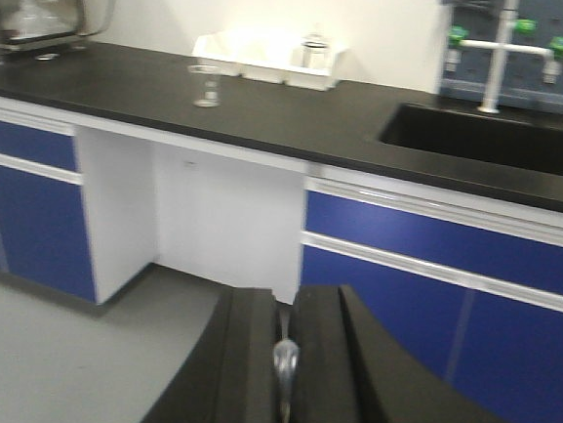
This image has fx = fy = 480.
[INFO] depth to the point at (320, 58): 5.0 feet.
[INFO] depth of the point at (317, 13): 5.3 feet.
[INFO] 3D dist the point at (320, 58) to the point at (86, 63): 2.6 feet.
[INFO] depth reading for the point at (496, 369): 3.6 feet.
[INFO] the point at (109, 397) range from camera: 4.4 feet.
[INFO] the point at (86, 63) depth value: 5.3 feet.
